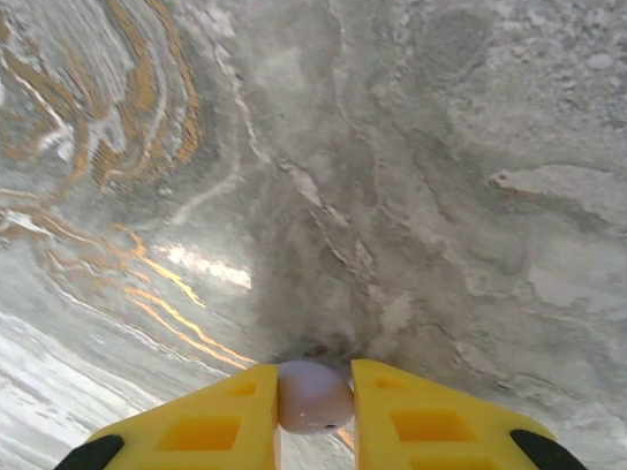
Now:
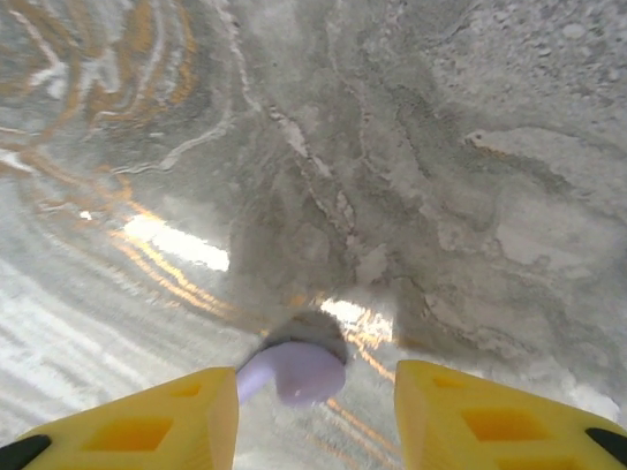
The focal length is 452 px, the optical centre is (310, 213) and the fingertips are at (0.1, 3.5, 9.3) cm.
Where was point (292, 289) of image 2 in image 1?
[315, 341]
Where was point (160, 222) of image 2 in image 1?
[176, 278]
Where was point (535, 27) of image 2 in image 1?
[557, 59]
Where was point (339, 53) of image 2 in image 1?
[347, 99]
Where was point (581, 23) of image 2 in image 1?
[608, 52]
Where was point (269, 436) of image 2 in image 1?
out of view
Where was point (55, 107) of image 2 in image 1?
[65, 169]
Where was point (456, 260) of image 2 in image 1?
[487, 306]
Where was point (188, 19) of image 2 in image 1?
[190, 74]
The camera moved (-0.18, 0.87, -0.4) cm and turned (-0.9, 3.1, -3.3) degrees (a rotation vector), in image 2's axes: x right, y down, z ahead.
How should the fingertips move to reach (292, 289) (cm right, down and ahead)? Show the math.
Match in image 1: (315, 341)
Lens distortion: small
With the camera's turn undone = (315, 341) rotated by (0.9, -3.1, 3.3) degrees = (283, 333)
Shift in y = 333 - 289 = 44 px
Pixels from centre = 333 - 213 = 120 px
Depth = (focal length * move down - pixels from centre * move ahead) / shift = (452 * 0.87 - 120 * (-0.4)) / 44 = (393.24 - (-48)) / 44 = 441.24 / 44 = 10.0 cm
Right of the camera = (x - centre x) * depth / focal length = (292 - 310) * 10.0 / 452 = -0.4 cm
Down from the camera = (y - centre y) * depth / focal length = (289 - 213) * 10.0 / 452 = 1.7 cm
Offset = (right, down, depth) - fingertips = (-0.4, 1.7, 10.0) - (0.1, 3.5, 9.3) = (-0.5, -1.8, 0.7) cm
Between the fingers? maybe
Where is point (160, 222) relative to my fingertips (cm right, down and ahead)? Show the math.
Match in image 1: (176, 278)
Lens distortion: small
With the camera's turn undone = (176, 278) rotated by (0.9, -3.1, 3.3) degrees = (146, 263)
Shift in y = 263 - 222 = 41 px
Pixels from centre = 263 - 213 = 50 px
Depth = (focal length * move down - pixels from centre * move ahead) / shift = (452 * 0.87 - 50 * (-0.4)) / 41 = (393.24 - (-20)) / 41 = 413.24 / 41 = 10.1 cm
Right of the camera = (x - centre x) * depth / focal length = (160 - 310) * 10.1 / 452 = -3.4 cm
Down from the camera = (y - centre y) * depth / focal length = (222 - 213) * 10.1 / 452 = 0.2 cm
Offset = (right, down, depth) - fingertips = (-3.4, 0.2, 10.1) - (0.1, 3.5, 9.3) = (-3.5, -3.3, 0.8) cm
Between the fingers? no
